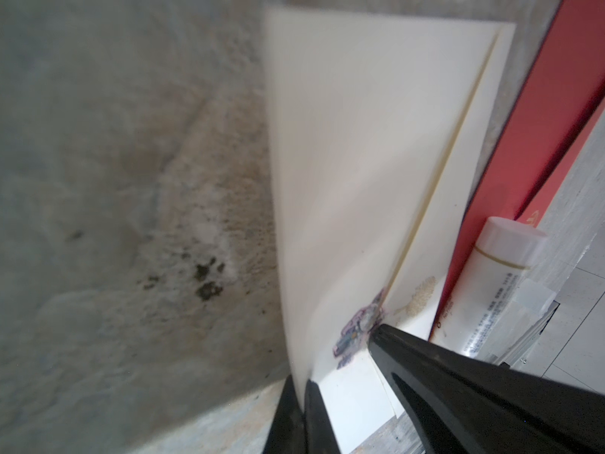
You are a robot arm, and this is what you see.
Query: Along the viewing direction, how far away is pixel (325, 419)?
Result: 0.070 m
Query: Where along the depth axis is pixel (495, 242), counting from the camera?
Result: 0.132 m
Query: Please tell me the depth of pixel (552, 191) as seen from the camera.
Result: 0.180 m
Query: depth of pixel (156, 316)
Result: 0.058 m
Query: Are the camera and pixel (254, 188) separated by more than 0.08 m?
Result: no
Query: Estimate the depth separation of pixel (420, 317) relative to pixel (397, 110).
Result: 0.069 m
